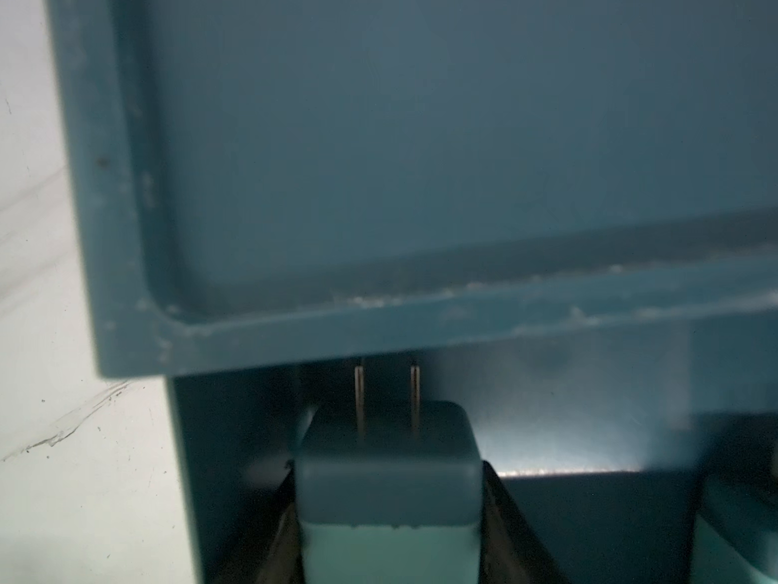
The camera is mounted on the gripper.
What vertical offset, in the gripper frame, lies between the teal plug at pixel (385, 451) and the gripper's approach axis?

up: 0.027m

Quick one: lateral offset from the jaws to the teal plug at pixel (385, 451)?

right: 0.001m

